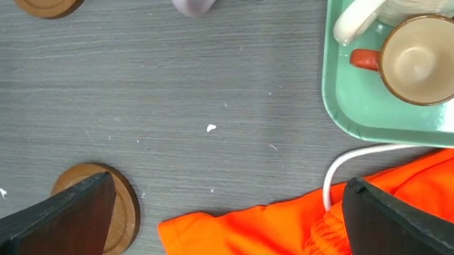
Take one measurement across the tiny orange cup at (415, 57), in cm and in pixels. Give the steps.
Real size ≈ 6.4 cm
Edge pixels: (397, 26), (441, 102)
Size in pixels = √((441 − 397)² + (102 − 26)²) = 88 px
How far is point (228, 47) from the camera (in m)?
0.379
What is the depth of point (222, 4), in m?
0.377
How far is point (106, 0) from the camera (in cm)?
41.1
